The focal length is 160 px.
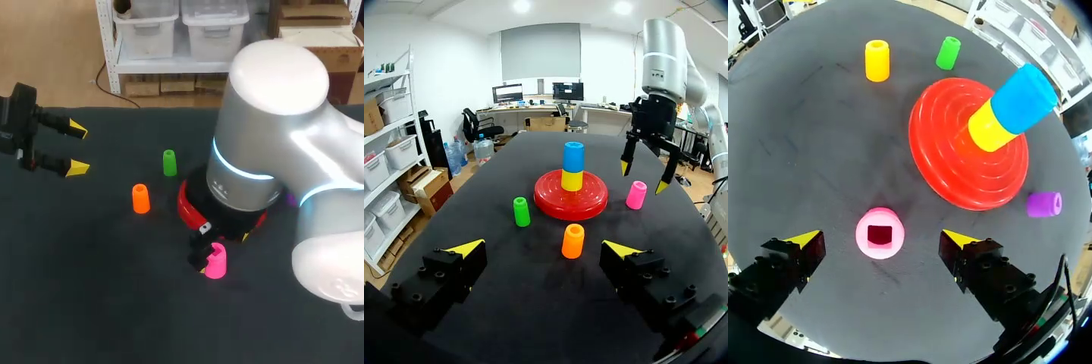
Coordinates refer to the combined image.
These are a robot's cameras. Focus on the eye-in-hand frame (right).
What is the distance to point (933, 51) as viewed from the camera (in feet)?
0.675

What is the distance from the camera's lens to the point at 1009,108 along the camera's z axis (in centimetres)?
10.0

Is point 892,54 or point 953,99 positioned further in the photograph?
point 892,54

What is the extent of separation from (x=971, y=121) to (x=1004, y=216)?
127 millimetres

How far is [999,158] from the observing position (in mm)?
162

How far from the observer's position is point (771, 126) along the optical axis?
147 millimetres

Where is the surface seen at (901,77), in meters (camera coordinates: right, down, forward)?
(-0.007, -0.142, 0.186)

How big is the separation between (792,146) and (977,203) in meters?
0.217

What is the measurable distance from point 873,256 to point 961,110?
16.9cm

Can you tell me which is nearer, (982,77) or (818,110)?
(818,110)

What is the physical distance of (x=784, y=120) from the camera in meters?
0.152

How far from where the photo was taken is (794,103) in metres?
0.157

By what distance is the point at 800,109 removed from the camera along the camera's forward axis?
15.7 centimetres

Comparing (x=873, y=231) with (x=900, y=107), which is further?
(x=900, y=107)

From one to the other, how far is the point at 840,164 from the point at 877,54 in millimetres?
133

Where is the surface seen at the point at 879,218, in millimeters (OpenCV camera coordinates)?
(-20, 25, 104)

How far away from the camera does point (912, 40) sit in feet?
0.670
